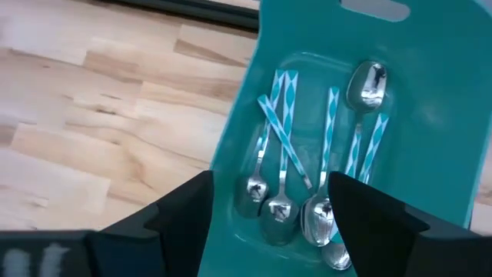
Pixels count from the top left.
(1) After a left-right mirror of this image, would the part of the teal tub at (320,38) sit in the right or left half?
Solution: left
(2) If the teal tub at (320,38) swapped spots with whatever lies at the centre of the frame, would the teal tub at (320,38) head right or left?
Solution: left
